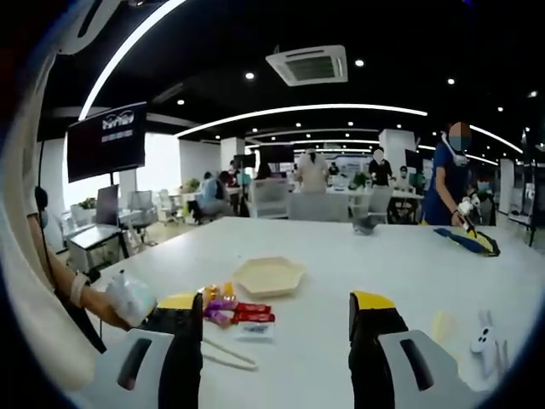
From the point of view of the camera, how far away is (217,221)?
50.01 inches

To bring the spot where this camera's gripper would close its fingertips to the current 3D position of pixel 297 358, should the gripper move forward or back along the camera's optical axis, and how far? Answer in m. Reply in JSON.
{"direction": "forward", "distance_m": 0.115}

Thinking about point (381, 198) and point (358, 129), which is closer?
point (381, 198)

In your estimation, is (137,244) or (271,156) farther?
(271,156)

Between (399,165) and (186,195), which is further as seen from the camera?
(399,165)

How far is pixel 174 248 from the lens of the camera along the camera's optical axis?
76.2cm

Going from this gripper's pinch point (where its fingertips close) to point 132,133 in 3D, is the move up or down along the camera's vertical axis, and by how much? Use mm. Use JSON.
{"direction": "up", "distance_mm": 443}

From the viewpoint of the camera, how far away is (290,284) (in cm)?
48.1

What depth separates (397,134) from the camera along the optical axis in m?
4.447

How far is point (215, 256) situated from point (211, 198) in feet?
6.816

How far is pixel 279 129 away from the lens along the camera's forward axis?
542.9cm

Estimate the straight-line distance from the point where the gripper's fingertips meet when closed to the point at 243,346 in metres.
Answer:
0.270

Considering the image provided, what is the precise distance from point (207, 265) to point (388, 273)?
2.103 ft

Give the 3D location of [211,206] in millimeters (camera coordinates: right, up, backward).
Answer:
(-961, 42, -2549)

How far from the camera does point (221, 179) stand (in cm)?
282.2

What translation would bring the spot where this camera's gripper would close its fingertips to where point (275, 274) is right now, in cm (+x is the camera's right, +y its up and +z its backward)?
(-1.4, -15.2, -41.7)

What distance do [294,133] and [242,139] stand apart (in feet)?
5.580

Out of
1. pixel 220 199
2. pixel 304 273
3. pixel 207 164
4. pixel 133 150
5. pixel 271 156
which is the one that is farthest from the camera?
pixel 207 164

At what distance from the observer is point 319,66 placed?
5.768 ft

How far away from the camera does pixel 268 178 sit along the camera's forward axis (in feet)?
7.822

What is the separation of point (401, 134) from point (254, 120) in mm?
4729

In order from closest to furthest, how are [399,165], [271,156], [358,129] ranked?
1. [271,156]
2. [399,165]
3. [358,129]

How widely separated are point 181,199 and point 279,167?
253.0 centimetres

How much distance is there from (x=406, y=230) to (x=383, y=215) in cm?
136.9

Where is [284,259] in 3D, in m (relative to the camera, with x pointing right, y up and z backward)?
(0.029, -0.172, -0.601)

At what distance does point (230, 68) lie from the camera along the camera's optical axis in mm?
2219

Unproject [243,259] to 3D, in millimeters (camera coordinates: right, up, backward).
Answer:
(-126, -194, -672)
